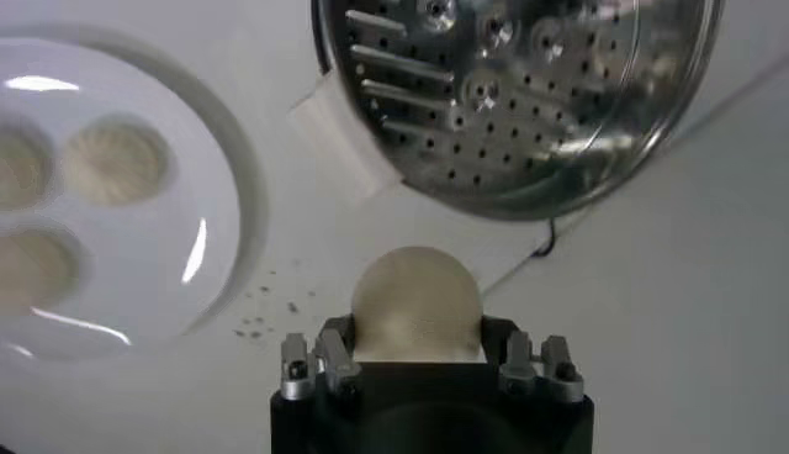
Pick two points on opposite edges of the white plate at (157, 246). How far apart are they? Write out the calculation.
Actual size ≈ 30.4 cm
Edge pixels: (120, 61), (120, 350)
Apparent size = 350 − 61 = 289 px
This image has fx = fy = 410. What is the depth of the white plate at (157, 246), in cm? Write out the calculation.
Distance = focal length × actual size / apparent size = 410 × 30.4 / 289 = 43.1 cm
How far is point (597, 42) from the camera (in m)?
0.357
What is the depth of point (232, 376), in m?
0.496
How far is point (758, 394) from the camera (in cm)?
74.5
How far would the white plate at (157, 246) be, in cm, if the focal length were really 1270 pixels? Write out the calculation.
Distance = focal length × actual size / apparent size = 1270 × 30.4 / 289 = 133.6 cm
